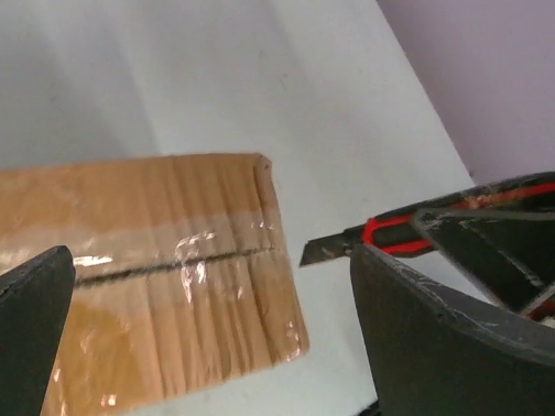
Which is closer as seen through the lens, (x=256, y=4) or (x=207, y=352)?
(x=207, y=352)

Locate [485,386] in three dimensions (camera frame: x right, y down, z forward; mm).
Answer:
(33, 29, 81)

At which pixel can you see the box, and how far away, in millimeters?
(22,248), 227 millimeters

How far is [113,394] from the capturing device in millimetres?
234

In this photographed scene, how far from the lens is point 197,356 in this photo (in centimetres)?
25.8

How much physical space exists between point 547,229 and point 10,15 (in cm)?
52.2

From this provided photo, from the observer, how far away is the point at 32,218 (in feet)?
0.766

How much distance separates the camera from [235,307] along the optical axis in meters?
0.276

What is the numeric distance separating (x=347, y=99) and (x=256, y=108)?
0.496 ft

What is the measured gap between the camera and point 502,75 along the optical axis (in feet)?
2.337

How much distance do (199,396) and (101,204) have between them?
0.275m

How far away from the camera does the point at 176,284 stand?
0.860 ft

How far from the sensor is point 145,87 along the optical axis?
52.5cm

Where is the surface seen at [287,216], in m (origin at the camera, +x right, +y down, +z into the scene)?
(0.010, 0.010, 0.569)

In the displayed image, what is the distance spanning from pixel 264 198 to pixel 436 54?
581 mm

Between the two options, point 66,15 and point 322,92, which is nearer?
point 66,15

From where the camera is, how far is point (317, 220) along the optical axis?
58.8 cm

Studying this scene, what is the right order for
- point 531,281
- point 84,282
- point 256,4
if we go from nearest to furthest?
point 84,282, point 531,281, point 256,4
